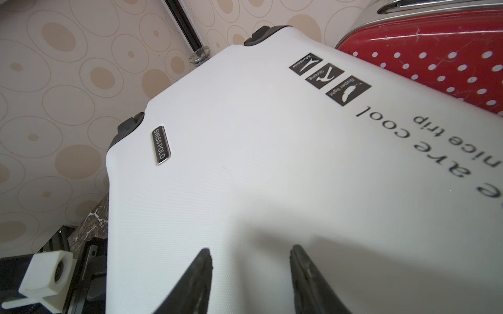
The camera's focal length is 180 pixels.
Horizontal direction for moving the small black oblong badge at pixel (163, 153) to the red dotted toaster at pixel (435, 41)? (left/right) Answer: right
In the picture, does the path from the small black oblong badge at pixel (163, 153) to the red dotted toaster at pixel (435, 41) go down or up? Answer: up
